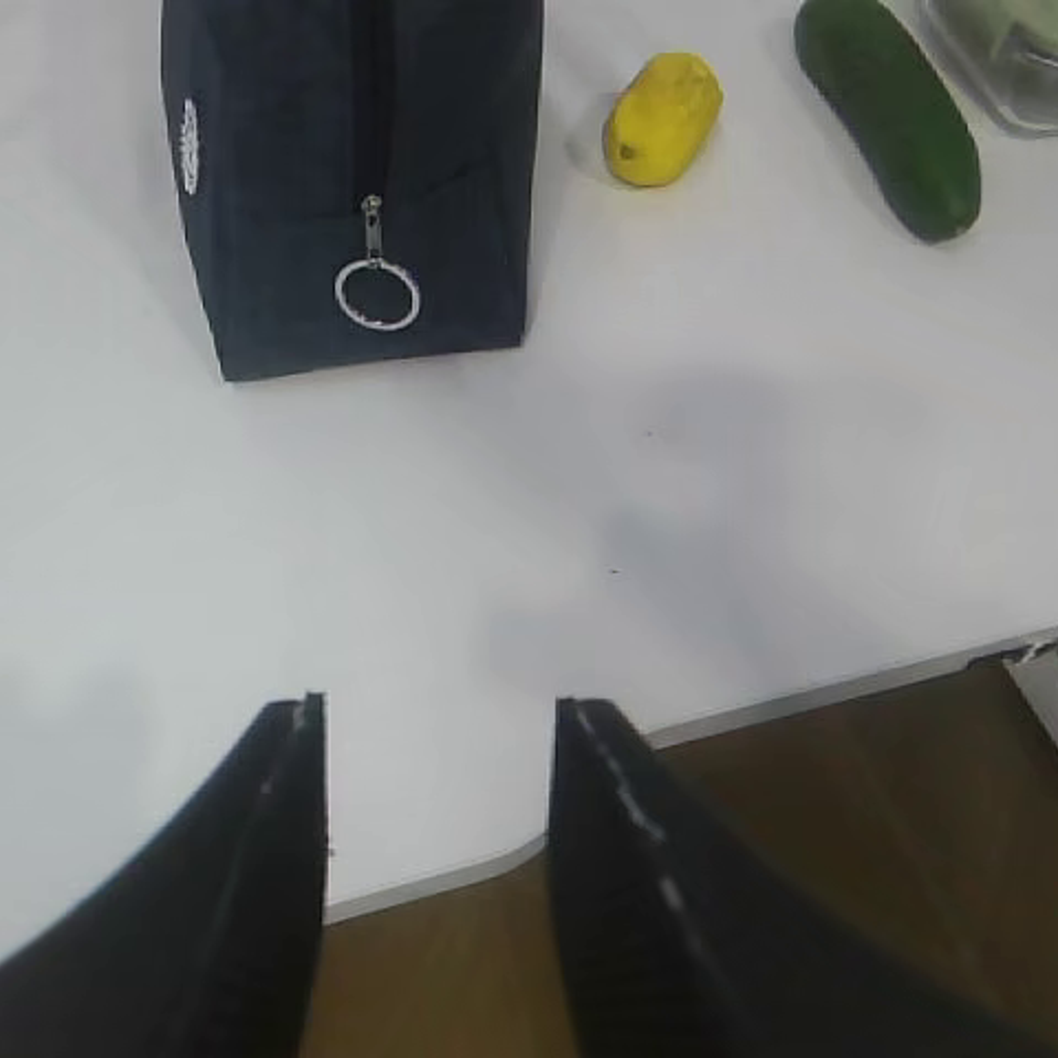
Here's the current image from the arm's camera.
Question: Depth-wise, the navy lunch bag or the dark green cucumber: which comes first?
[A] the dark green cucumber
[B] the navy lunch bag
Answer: [B]

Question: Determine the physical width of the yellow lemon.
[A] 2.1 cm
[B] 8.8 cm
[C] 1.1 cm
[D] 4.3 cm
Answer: [D]

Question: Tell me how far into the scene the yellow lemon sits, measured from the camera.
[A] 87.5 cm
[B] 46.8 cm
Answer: [B]

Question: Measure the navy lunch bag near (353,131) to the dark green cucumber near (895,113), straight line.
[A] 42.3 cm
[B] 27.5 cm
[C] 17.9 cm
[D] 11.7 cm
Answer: [B]

